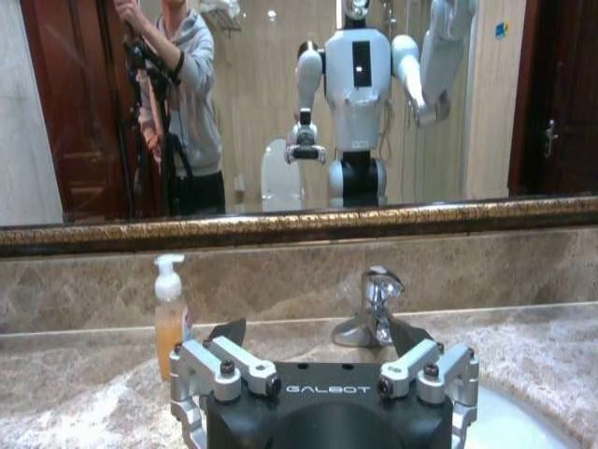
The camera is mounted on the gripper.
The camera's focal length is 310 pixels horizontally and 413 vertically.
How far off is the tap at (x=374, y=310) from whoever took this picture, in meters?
Approximately 0.426 meters.
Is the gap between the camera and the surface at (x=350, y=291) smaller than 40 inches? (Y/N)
Y.
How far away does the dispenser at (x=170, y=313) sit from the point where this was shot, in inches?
I'd say 16.4 inches.
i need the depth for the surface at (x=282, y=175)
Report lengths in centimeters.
That's 136.6 centimeters.
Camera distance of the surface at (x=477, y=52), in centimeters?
156.8 centimeters from the camera.
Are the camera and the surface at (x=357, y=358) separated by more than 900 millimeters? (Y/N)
N.
